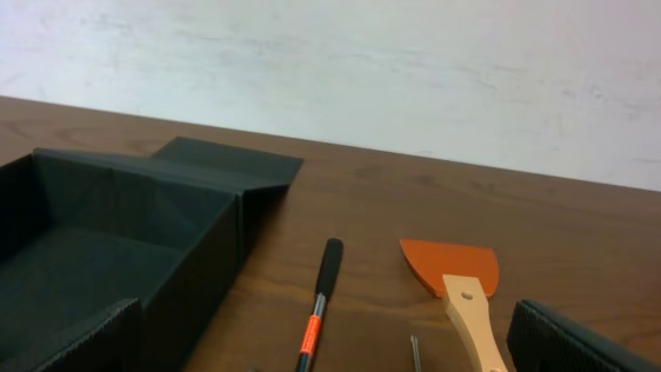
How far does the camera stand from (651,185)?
0.572 m

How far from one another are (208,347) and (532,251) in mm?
346

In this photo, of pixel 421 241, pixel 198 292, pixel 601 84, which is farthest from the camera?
pixel 601 84

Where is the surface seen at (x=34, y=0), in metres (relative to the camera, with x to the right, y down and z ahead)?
(-0.451, -0.282, 0.573)

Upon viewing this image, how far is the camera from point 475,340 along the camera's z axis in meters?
0.287

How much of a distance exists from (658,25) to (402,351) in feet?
1.671

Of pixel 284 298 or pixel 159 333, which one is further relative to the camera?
pixel 284 298

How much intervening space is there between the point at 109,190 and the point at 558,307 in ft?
1.377

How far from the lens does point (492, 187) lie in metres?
0.541

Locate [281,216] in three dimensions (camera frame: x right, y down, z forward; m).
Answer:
(-0.055, 0.034, 0.427)

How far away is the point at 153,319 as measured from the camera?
0.206m

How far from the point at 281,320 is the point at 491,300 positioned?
0.625 ft

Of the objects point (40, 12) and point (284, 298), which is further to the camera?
point (40, 12)

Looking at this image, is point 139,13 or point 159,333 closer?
point 159,333

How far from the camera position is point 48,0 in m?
0.570

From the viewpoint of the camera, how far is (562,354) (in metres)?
0.075

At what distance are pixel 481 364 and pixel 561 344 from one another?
8.86 inches

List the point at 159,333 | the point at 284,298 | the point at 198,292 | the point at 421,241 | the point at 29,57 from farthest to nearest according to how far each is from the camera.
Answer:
1. the point at 29,57
2. the point at 421,241
3. the point at 284,298
4. the point at 198,292
5. the point at 159,333

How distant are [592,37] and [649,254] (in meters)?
0.276

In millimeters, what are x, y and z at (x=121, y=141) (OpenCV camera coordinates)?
(-298, -63, 538)

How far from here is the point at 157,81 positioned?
0.606 m

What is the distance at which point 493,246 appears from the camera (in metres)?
0.420

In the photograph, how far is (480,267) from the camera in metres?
0.363
